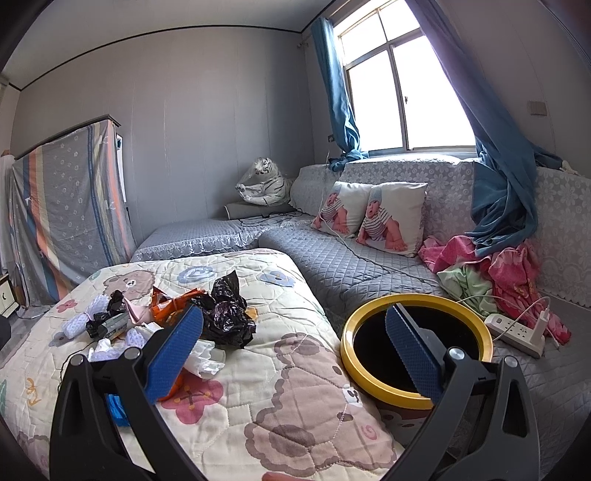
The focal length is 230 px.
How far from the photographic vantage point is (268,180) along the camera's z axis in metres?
2.304

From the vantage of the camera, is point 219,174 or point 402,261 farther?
point 219,174

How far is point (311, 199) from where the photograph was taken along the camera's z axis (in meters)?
2.066

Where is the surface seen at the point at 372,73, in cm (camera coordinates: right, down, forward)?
(74.1, -160.5, 165.7)

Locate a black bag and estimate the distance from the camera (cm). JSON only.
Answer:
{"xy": [227, 315], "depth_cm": 30.2}

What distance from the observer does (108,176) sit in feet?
4.618

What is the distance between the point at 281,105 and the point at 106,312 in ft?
8.905

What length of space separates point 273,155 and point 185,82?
1.399m

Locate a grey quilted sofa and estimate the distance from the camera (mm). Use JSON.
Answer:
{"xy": [332, 266], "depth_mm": 870}

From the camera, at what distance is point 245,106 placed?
7.292 feet

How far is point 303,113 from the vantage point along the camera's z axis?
8.255 ft

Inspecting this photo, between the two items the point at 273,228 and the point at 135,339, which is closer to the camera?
the point at 135,339

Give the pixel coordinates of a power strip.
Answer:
(517, 333)

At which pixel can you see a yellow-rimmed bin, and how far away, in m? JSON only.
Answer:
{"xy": [373, 351], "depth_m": 0.342}

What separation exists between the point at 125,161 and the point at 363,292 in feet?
8.315

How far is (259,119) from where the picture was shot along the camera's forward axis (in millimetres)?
2331

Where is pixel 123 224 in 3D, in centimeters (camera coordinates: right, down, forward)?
(-156.2, -14.9, 162.7)

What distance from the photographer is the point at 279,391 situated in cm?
21.0

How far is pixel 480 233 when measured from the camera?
0.619m

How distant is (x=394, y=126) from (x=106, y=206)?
2600mm

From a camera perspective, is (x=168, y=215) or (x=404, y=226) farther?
(x=168, y=215)
